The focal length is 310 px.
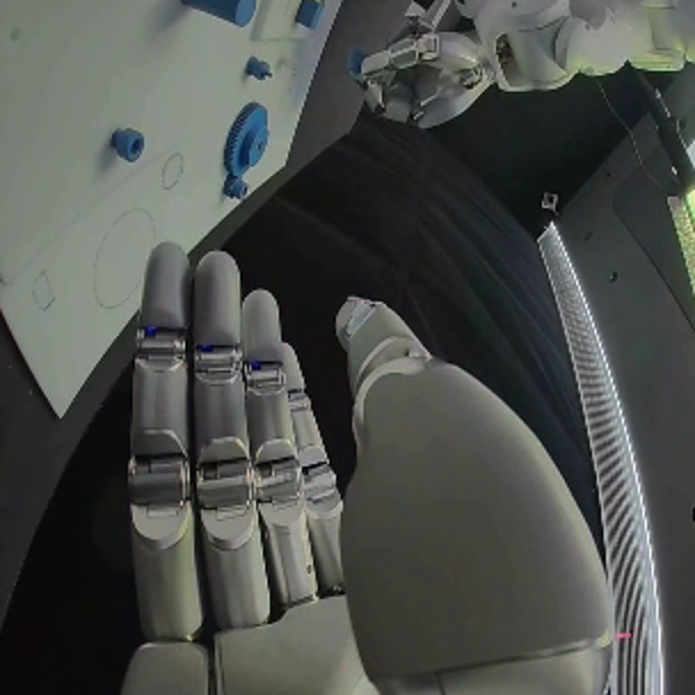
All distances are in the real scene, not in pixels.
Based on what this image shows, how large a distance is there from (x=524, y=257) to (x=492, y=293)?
98.8 centimetres

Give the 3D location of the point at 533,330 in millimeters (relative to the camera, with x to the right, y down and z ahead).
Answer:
(1039, -109, 1548)

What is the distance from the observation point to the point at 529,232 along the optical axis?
2.672 meters

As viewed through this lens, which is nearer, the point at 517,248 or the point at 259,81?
the point at 259,81

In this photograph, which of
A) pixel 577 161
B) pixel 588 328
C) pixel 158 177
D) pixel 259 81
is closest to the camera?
pixel 158 177

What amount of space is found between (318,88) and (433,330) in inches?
28.78

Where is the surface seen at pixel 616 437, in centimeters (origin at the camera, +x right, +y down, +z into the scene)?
(141.1, 32.3, 120.6)

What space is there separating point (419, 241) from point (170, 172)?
3.777 feet

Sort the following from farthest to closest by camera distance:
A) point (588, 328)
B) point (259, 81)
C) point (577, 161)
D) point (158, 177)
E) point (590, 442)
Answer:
point (577, 161)
point (588, 328)
point (590, 442)
point (259, 81)
point (158, 177)

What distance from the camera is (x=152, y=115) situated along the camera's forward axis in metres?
0.158

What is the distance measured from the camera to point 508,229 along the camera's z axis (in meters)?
2.195

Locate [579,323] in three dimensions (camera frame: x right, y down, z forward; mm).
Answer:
(1595, -195, 1780)

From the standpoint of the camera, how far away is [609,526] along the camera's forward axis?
3.345ft

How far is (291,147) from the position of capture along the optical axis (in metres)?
0.462

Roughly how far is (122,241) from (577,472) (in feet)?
5.504

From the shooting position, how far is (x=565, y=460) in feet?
3.767

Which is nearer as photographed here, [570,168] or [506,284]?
[506,284]

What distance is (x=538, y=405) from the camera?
47.52 inches

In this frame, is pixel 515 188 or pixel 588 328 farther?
pixel 515 188

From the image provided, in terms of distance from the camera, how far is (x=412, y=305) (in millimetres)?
1008

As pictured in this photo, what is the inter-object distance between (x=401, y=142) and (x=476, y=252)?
2.389 feet

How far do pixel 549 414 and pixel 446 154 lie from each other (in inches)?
70.73

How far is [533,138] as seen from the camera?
2206 millimetres
